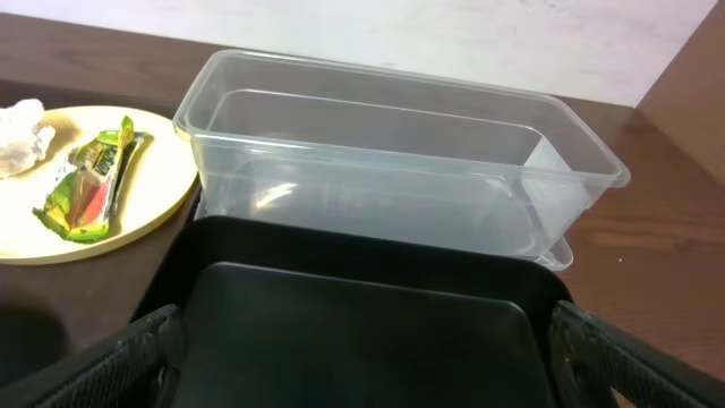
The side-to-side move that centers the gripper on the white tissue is 281 mm to the left.
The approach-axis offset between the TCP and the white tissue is 224 mm.
